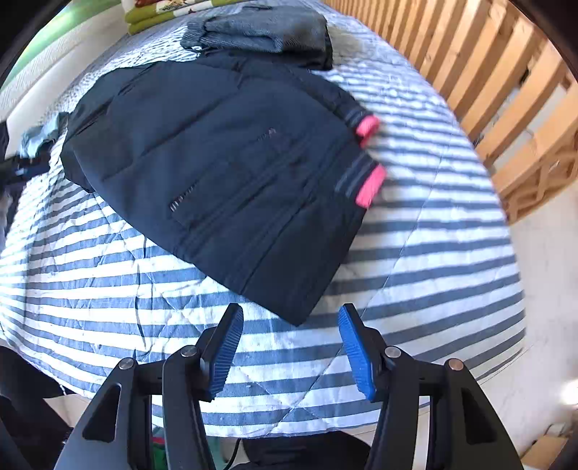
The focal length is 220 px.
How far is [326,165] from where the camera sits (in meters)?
0.17

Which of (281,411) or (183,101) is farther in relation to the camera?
(183,101)

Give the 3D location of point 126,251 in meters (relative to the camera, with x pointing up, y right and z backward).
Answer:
(-0.001, -0.153, -0.173)

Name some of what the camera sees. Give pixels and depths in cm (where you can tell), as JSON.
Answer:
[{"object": "grey folded garment", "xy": [260, 32]}, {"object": "blue-and-white striped bed cover", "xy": [433, 253], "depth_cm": 16.9}]

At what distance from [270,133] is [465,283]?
0.775 feet

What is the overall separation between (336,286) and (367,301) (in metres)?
0.03

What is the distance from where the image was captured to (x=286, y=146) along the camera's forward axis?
0.18m

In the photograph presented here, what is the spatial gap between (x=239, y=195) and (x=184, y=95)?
7.63 inches

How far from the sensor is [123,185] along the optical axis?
0.17 meters

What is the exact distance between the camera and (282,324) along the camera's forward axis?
0.504ft

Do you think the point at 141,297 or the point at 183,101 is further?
the point at 183,101

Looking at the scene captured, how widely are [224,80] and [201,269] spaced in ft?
0.81

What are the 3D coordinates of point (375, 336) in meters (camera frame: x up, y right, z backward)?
(-0.036, 0.038, -0.083)

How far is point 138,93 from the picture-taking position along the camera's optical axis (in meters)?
0.23

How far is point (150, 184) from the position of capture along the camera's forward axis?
170 mm

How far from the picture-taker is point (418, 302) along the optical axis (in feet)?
0.51

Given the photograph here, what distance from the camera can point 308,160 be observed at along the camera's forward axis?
0.18 m

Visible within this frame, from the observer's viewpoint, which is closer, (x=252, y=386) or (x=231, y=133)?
(x=252, y=386)
